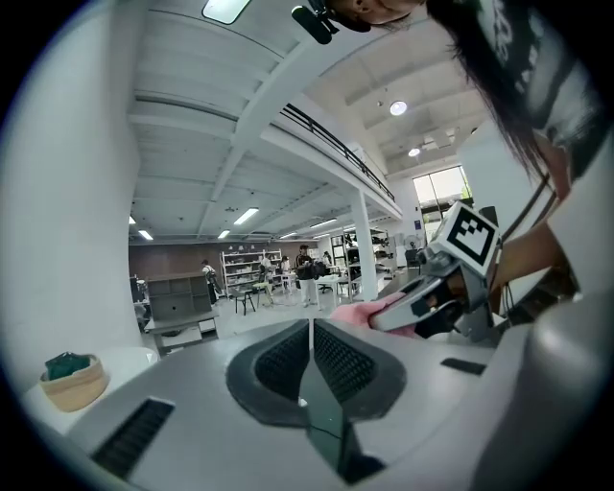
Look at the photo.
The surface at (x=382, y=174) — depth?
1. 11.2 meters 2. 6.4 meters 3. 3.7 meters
2. 6.4 meters
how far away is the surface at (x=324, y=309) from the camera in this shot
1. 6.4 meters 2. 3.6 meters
2. 3.6 meters
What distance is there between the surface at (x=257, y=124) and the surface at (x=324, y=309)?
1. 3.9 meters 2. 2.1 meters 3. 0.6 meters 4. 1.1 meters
1. 3.9 meters
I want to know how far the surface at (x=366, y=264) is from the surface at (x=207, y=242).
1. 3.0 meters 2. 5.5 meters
2. 5.5 meters
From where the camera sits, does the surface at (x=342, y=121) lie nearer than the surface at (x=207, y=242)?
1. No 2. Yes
2. Yes
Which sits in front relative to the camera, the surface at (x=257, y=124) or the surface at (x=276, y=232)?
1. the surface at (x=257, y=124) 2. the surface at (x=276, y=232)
1. the surface at (x=257, y=124)
